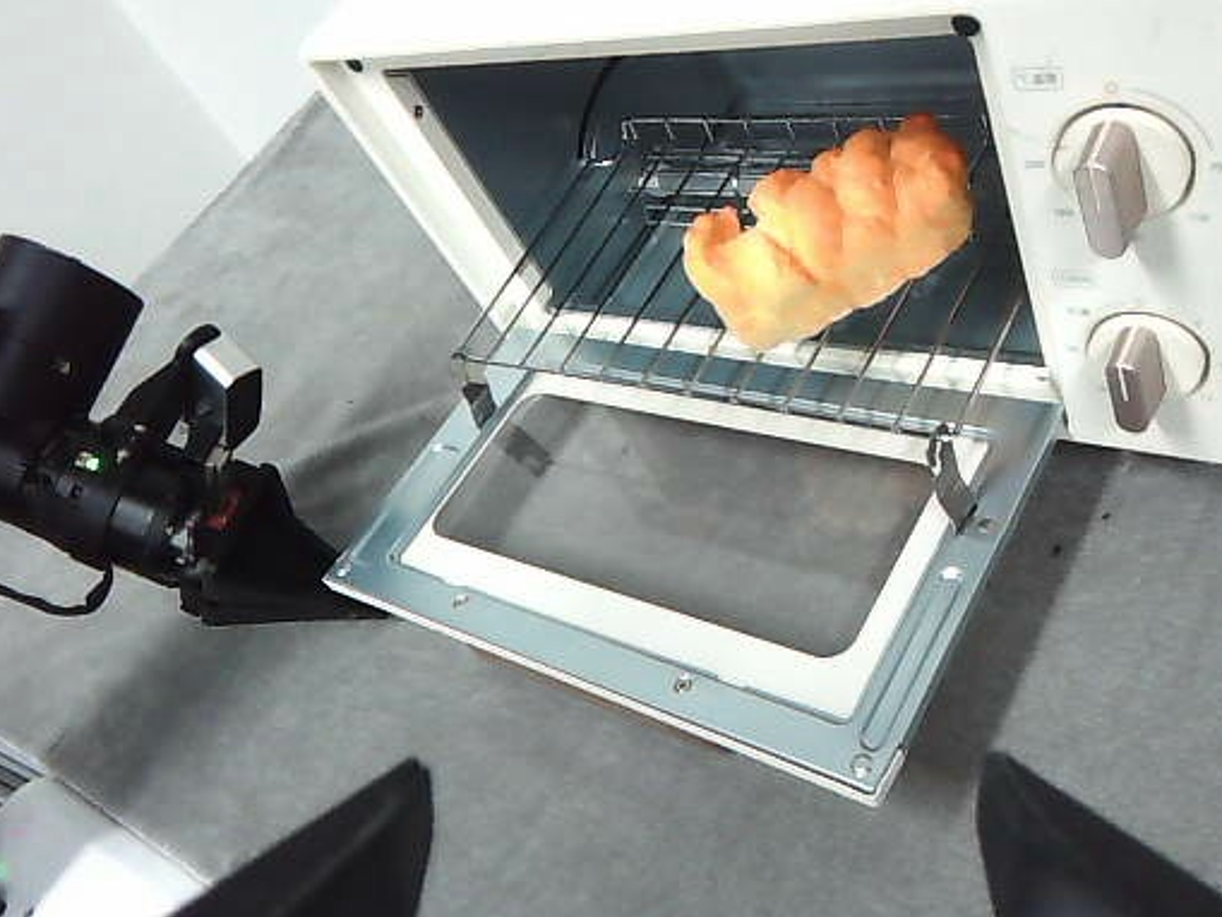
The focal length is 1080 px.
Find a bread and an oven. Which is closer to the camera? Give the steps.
Bread: pixel (848, 229), depth: about 38.3 cm
Oven: pixel (740, 541), depth: about 47.3 cm
Comparison: 38.3 < 47.3
Closer to the camera: bread
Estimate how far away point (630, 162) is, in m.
0.57
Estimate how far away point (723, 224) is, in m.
0.41
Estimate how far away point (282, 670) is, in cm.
53.7
